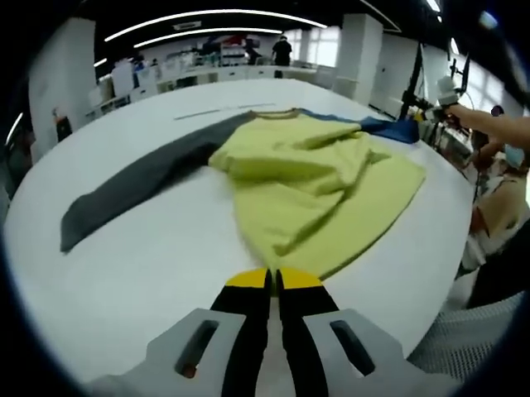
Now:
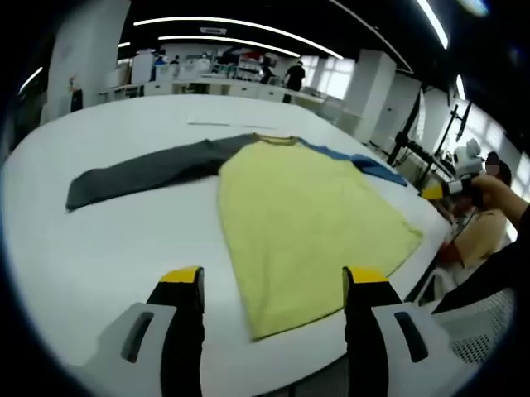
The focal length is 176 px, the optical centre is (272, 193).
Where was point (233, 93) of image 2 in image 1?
[222, 79]
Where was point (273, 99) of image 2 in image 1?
[264, 77]
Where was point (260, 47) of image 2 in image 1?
[239, 31]
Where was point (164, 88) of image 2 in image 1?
[150, 91]
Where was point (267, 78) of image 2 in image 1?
[254, 59]
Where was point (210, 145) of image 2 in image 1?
[202, 134]
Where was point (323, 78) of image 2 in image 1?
[310, 50]
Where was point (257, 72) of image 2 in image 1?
[242, 56]
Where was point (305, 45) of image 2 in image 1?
[285, 21]
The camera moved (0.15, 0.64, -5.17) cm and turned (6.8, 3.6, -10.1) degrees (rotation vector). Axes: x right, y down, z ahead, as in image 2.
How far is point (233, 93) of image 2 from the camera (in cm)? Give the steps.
Match in image 1: (222, 79)
Lens distortion: too large to triangulate
Estimated depth ≈ 204.5 cm
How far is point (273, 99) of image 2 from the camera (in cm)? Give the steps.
Match in image 1: (264, 77)
Lens distortion: too large to triangulate
Estimated depth ≈ 230.0 cm
